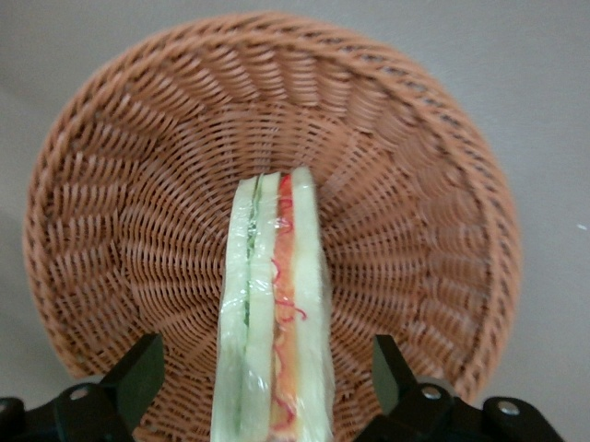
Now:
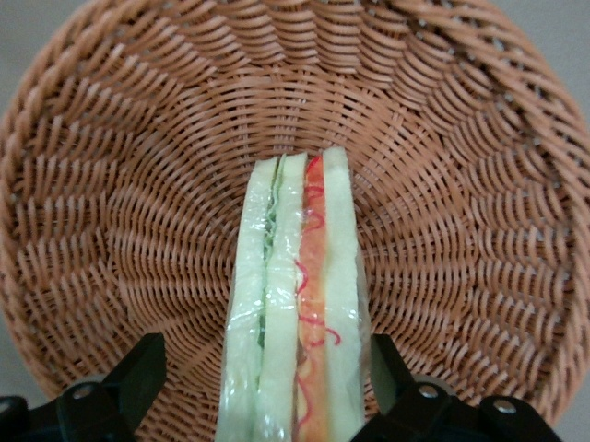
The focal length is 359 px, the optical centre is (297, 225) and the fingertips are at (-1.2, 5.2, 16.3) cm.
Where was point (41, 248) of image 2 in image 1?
[67, 259]
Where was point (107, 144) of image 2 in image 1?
[118, 171]
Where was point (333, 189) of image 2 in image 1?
[299, 201]
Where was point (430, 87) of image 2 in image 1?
[374, 116]
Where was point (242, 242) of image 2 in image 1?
[230, 246]
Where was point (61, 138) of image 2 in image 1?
[82, 169]
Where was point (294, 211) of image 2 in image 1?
[270, 219]
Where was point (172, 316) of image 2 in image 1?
[177, 311]
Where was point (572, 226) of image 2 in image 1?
[485, 223]
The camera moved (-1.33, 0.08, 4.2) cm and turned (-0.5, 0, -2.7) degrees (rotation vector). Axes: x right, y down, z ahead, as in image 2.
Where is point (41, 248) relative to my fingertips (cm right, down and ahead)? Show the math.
Match in image 1: (67, 259)
Lens distortion: small
Corrected for the turn = (67, 259) rotated by (0.5, 0, 2.7) degrees = (66, 245)
Parallax in x = 66 − 41 = 25 px
Pixels from centre = 66 − 297 = -231 px
Depth = (focal length × move right − pixels from centre × move ahead) ÷ parallax = (359 × (-1.33) − (-231) × 4.2) ÷ 25 = (-477.47 − (-970.2)) ÷ 25 = 492.73 ÷ 25 = 19.7 cm
Right of the camera ≈ -14.2 cm
Down from the camera ≈ 1.2 cm
Offset = (right, down, depth) − fingertips = (-14.2, 1.2, 19.7) − (-1.2, 5.2, 16.3) = (-13.0, -4.0, 3.4) cm
Is that point where the fingertips would close? no
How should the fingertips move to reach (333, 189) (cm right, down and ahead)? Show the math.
Match in image 1: (299, 201)
Lens distortion: small
Corrected for the turn = (299, 201) rotated by (0.5, 0, 2.7) degrees = (300, 198)
Parallax in x = 300 − 333 = -33 px
Pixels from centre = 300 − 297 = 3 px
Depth = (focal length × move right − pixels from centre × move ahead) ÷ parallax = (359 × (-1.33) − 3 × 4.2) ÷ (-33) = (-477.47 − 12.6) ÷ (-33) = -490.07 ÷ (-33) = 14.9 cm
Right of the camera = (x − centre x) × depth ÷ focal length = (333 − 297) × 14.9 ÷ 359 = 1.5 cm
Down from the camera = (y − centre y) × depth ÷ focal length = (189 − 225) × 14.9 ÷ 359 = -1.5 cm
Offset = (right, down, depth) − fingertips = (1.5, -1.5, 14.9) − (-1.2, 5.2, 16.3) = (2.7, -6.7, -1.4) cm
Is that point where the fingertips would close? no
